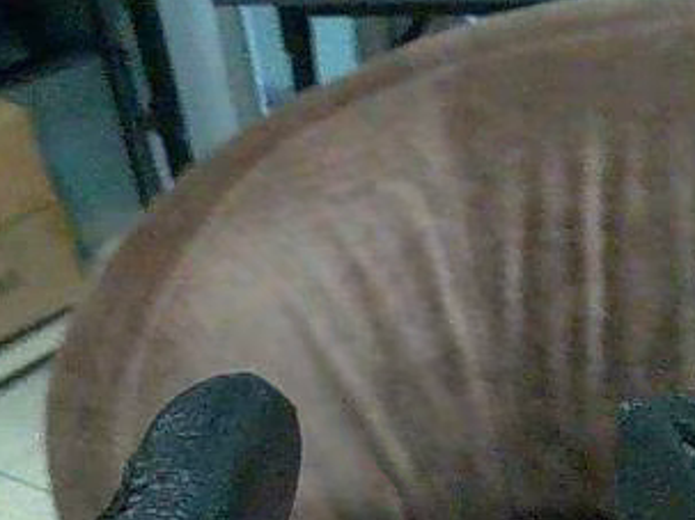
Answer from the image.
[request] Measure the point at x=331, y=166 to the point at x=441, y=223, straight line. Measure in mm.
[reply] 89
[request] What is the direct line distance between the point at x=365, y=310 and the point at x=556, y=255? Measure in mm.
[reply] 142
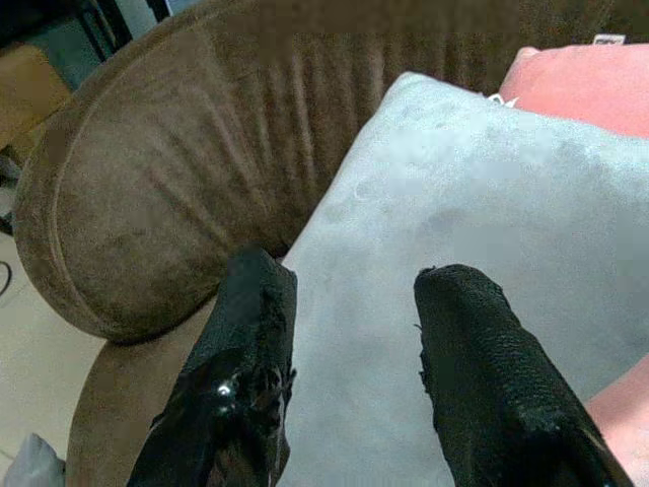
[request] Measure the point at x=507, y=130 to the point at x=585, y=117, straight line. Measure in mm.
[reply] 124
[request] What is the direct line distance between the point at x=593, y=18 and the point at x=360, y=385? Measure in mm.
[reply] 431
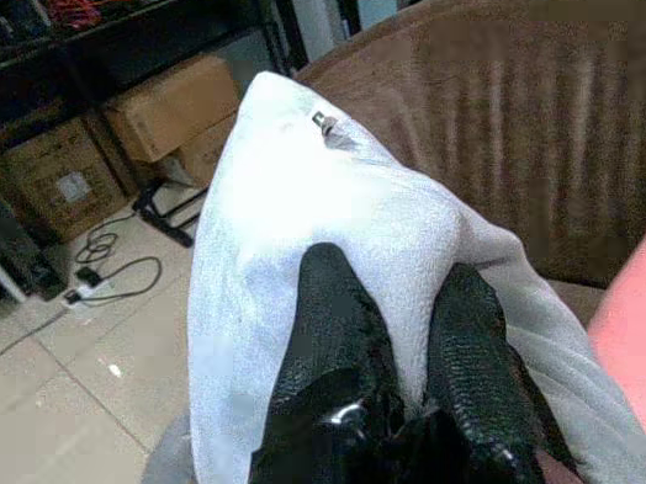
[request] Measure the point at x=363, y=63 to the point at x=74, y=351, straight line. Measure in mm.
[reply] 1220
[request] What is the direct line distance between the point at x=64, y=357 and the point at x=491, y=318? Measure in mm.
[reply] 1594
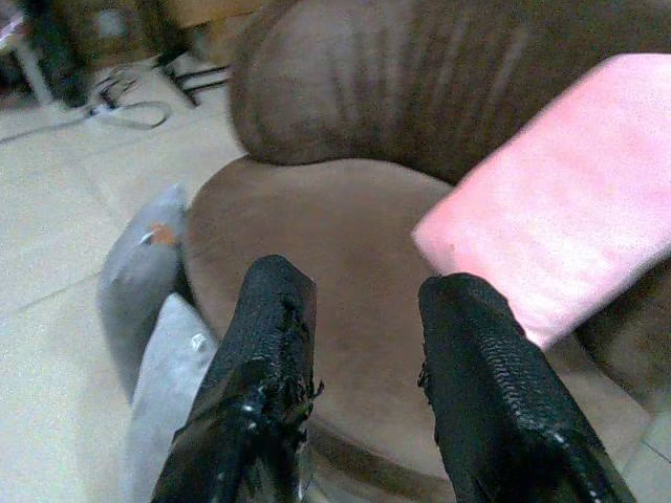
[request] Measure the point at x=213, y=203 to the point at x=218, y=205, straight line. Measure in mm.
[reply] 17
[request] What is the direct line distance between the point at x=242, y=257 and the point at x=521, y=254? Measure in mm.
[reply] 390
